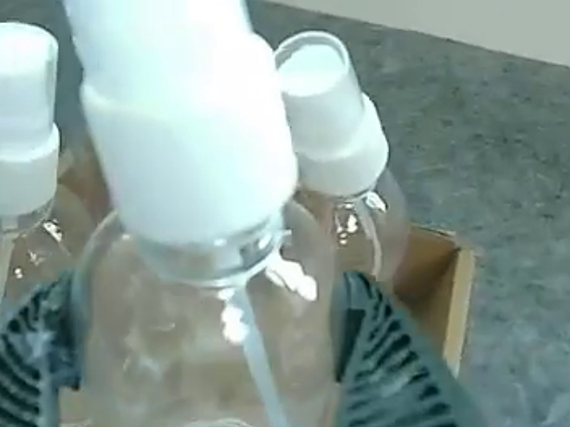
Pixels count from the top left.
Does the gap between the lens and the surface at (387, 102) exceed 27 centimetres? yes
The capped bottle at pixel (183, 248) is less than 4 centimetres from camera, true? no
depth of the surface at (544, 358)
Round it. 28 centimetres
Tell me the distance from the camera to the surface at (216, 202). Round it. 9 centimetres
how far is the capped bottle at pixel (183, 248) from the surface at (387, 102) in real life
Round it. 28 centimetres
